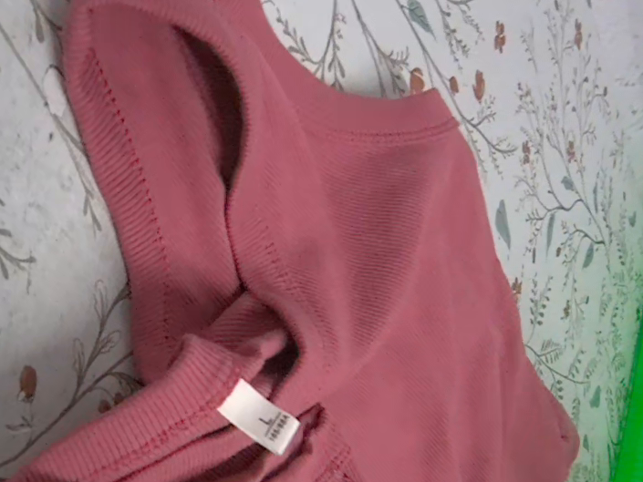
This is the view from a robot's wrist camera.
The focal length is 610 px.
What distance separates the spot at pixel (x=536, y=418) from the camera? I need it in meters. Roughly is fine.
The depth is 0.43 m.
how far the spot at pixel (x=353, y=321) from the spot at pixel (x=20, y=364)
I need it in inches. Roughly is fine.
Somewhere around 5 in.
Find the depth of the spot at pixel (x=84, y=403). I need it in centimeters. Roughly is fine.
Approximately 15 cm.
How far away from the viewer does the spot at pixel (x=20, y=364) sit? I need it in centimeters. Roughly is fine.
Somewhere near 14 cm.
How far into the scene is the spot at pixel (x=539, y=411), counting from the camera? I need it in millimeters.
Estimated at 431 mm.
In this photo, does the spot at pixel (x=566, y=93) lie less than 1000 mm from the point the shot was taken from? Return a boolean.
True
